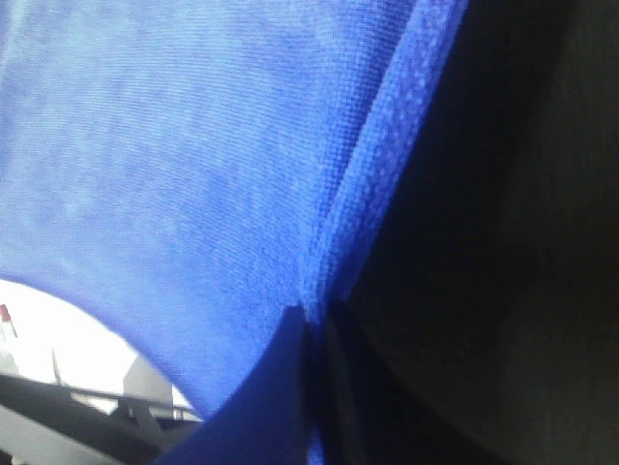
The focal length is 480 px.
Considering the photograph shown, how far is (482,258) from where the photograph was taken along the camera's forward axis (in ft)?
0.47

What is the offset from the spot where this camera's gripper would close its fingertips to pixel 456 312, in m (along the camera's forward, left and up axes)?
(0.032, -0.046, 0.001)

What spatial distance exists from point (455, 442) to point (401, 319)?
0.10 meters

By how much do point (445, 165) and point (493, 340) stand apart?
57mm

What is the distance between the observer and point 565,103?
0.387 ft

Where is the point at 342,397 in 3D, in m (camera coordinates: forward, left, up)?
(0.078, -0.005, -0.029)

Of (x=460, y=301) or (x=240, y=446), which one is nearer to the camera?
(x=240, y=446)

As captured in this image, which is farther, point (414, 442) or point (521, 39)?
point (521, 39)

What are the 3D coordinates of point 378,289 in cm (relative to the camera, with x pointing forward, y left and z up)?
(16.3, -2.3, -2.5)

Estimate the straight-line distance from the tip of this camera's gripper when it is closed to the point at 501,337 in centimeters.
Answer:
6.4

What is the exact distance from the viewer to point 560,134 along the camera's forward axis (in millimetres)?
121

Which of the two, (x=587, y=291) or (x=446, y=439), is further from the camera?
(x=587, y=291)

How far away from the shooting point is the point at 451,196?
0.461 feet

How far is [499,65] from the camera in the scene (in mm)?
122

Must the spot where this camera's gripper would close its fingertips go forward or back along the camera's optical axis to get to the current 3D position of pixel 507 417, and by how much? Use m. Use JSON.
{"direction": "forward", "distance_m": 0.035}

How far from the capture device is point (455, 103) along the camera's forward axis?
13.1 cm

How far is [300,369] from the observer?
87mm

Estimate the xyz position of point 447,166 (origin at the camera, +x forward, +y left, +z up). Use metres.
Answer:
(0.138, -0.039, 0.014)

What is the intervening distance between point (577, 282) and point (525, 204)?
0.99 inches

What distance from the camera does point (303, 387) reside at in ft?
0.28

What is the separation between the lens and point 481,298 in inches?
5.78

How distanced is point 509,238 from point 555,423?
61mm

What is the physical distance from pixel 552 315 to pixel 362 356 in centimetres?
7.5
